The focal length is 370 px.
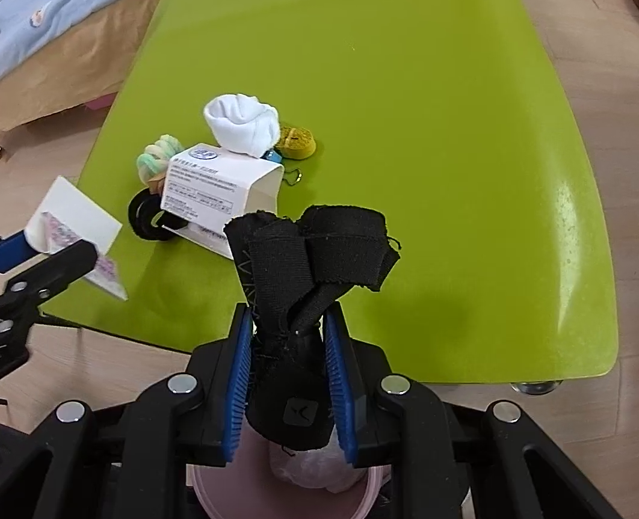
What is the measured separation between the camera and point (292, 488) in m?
0.479

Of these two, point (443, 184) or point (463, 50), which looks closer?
point (443, 184)

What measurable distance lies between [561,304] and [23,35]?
1113mm

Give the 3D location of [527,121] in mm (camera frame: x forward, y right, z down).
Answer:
(215, 148, -91)

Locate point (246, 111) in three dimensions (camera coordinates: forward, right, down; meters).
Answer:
(0.200, -0.042, -0.086)

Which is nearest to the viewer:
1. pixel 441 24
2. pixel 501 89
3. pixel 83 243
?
pixel 83 243

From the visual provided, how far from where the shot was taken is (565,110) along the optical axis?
0.215 metres

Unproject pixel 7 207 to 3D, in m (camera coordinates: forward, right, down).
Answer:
(1.010, -1.159, -0.164)

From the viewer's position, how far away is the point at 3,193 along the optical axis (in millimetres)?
1058

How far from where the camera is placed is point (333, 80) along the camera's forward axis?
266mm

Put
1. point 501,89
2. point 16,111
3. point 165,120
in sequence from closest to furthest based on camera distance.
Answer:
point 501,89 < point 165,120 < point 16,111

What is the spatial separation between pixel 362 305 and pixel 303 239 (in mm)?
107

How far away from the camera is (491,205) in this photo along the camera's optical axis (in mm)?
204

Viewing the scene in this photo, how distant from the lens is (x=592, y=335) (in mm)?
165

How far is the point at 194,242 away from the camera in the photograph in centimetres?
24.7

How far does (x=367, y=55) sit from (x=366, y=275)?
232 millimetres

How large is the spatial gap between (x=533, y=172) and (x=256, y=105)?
0.178m

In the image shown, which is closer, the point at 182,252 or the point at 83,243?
the point at 83,243

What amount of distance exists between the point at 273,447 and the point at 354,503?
0.165 metres

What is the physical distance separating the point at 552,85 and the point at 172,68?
0.363 metres

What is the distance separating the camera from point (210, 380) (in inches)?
3.25

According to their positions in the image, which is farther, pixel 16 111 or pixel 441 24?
pixel 16 111

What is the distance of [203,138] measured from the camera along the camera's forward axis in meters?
0.280
